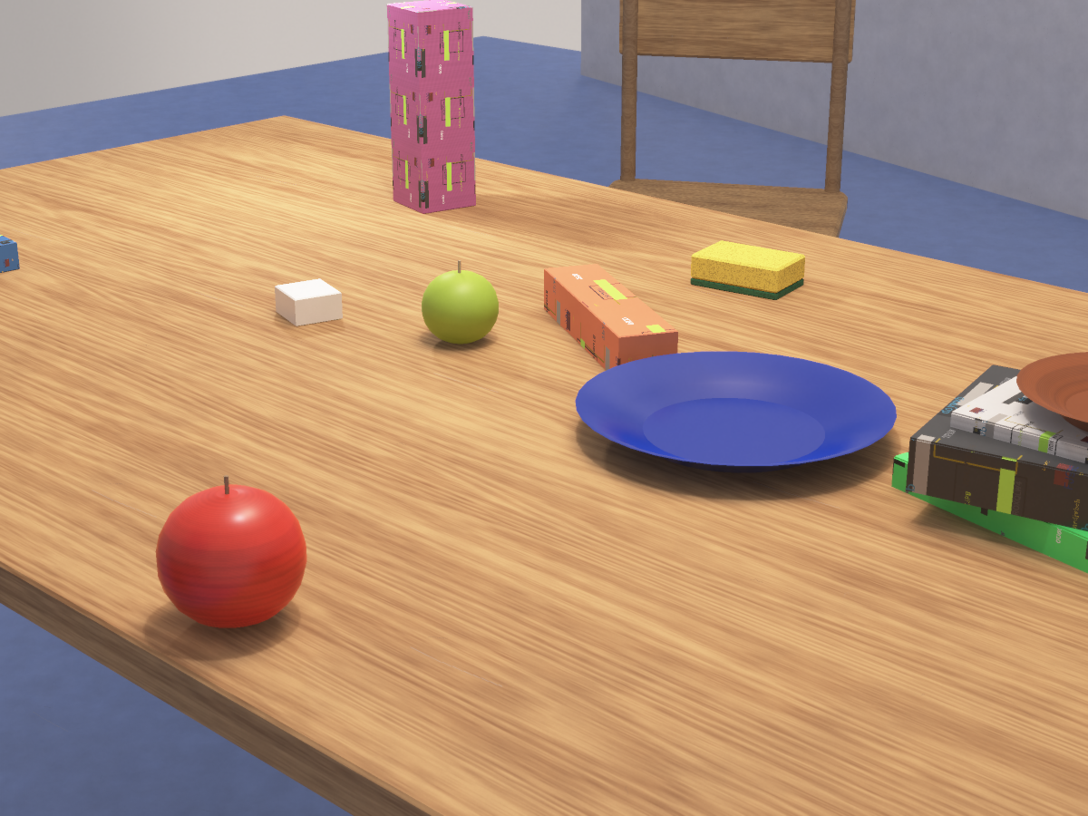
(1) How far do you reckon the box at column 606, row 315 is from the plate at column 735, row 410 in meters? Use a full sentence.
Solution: The estimated distance from the plate at column 735, row 410 to the box at column 606, row 315 is 0.15 metres.
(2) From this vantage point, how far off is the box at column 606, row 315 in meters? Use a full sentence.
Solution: The camera sees the box at column 606, row 315 at a depth of 1.35 metres.
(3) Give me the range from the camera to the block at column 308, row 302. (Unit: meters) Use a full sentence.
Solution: The camera is separated from the block at column 308, row 302 by 1.44 metres.
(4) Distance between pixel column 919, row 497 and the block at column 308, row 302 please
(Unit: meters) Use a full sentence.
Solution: The distance separating pixel column 919, row 497 and the block at column 308, row 302 is roughly 0.56 metres.
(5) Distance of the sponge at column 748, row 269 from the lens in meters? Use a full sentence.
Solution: The sponge at column 748, row 269 sits 1.51 metres from the camera.
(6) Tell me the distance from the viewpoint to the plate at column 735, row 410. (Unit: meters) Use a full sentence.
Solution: By my estimate, the plate at column 735, row 410 is 1.25 metres from the camera.
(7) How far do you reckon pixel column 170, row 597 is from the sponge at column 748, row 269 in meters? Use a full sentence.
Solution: The segment joining pixel column 170, row 597 and the sponge at column 748, row 269 has a length of 0.72 metres.
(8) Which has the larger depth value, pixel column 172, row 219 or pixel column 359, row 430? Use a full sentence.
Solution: Measured from the camera, the farther of pixel column 172, row 219 and pixel column 359, row 430 is pixel column 172, row 219.
